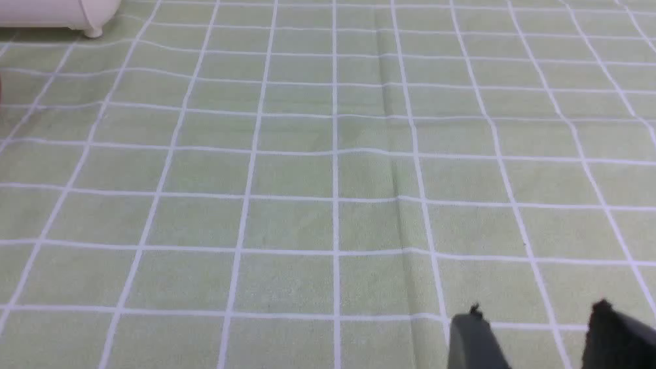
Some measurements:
depth diff the surface at x=354, y=258 - the surface at x=547, y=360	3.8cm
depth diff the surface at x=598, y=14 - the surface at x=139, y=50	6.4cm
depth diff the surface at x=488, y=88 - the surface at x=588, y=190	7.7cm
